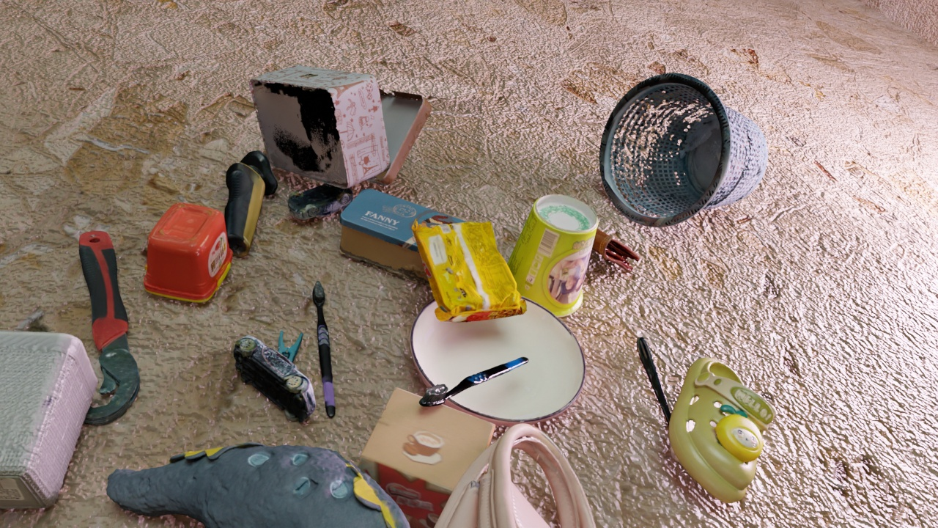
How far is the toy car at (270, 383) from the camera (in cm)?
64.3
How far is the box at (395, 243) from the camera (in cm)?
84.4
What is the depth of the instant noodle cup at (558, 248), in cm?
83.1
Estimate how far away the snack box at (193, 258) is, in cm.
73.2
